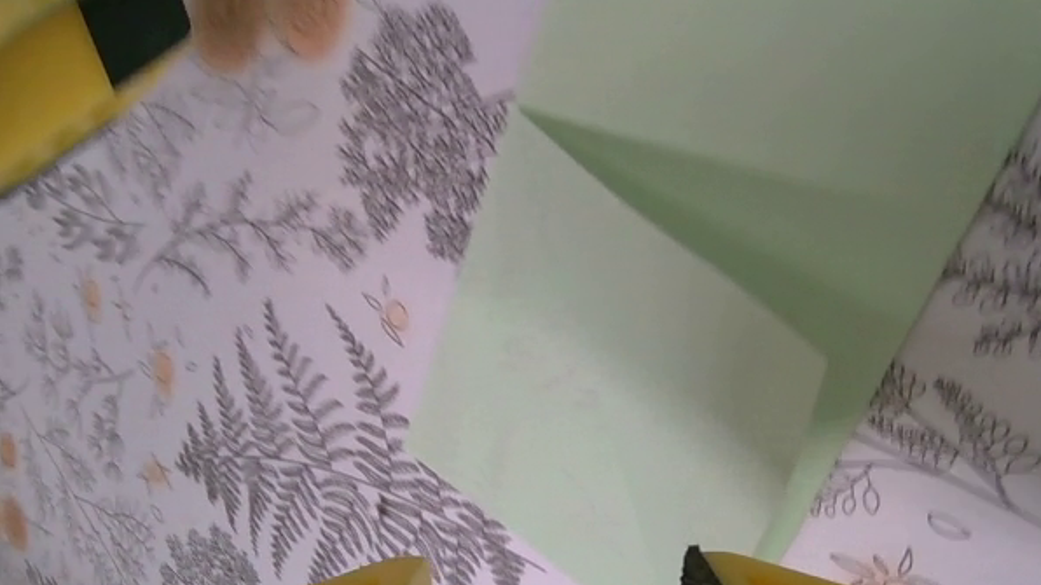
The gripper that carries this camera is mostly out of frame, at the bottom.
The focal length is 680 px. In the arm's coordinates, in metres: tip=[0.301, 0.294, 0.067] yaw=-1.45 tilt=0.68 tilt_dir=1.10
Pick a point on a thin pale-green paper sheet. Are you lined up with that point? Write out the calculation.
Thin pale-green paper sheet: at (802, 88)
Going straight down, the gripper lands at: (710, 477)
Gap right in the picture ≈ 0.017 m
Gap up in the picture ≈ 0.075 m
Picture right, in the arm's axes = (cos(yaw), sin(yaw)) = (cos(-1.45), sin(-1.45)) = (0.121, -0.993)
Picture up, in the arm's axes = (-sin(yaw), cos(yaw)) = (0.993, 0.121)
Move = gap right · picture right + gap up · picture up = 0.017 · (0.121, -0.993) + 0.075 · (0.993, 0.121) = (0.077, -0.008) m
Target = tip + move = (0.301, 0.294) + (0.077, -0.008) = (0.378, 0.286) m
Distance to move = √(0.077² + (-0.008)²) = 0.077 m
Lined up (within 0.02 m)? 0.077 ≥ 0.02, so no
